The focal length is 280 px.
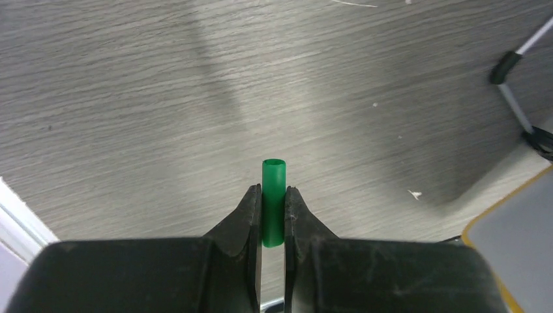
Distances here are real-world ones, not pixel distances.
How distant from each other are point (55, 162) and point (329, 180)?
0.686ft

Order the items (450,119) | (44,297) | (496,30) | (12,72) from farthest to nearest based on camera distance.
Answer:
(450,119)
(496,30)
(12,72)
(44,297)

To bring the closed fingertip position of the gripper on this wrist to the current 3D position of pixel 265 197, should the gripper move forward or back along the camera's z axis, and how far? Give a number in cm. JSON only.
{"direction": "back", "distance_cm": 2.5}

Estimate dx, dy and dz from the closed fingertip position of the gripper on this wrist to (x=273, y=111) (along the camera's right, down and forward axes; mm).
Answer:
(0, -52, 56)

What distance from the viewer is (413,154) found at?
262 millimetres

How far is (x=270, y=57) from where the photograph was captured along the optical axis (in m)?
0.185

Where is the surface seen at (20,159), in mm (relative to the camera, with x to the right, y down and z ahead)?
(-167, 1, 182)

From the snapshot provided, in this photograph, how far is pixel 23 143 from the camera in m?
0.177

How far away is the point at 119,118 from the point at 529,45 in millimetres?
317

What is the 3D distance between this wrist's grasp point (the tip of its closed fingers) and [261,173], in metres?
0.084

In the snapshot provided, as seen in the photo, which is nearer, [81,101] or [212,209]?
[81,101]

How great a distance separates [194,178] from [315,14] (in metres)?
0.146

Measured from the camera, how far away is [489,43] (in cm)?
21.7

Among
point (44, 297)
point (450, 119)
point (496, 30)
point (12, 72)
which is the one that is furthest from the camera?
point (450, 119)

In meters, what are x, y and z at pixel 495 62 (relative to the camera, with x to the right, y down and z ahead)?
(0.180, -0.079, 0.228)

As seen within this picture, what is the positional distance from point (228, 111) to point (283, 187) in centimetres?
9.1

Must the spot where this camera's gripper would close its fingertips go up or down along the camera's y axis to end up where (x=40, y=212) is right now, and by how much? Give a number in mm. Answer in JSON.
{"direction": "down", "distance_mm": 22}

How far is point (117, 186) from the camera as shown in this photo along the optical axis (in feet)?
0.686

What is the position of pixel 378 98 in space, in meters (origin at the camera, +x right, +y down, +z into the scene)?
(0.080, -0.047, 0.221)

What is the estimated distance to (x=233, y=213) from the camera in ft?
0.332

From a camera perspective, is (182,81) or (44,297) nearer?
(44,297)

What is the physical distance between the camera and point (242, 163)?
0.224 meters

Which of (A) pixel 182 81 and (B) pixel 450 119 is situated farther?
(B) pixel 450 119

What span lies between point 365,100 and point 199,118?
0.414 ft

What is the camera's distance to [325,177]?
0.826 feet

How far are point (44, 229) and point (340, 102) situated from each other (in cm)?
24.7

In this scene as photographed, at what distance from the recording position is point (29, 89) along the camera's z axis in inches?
6.36
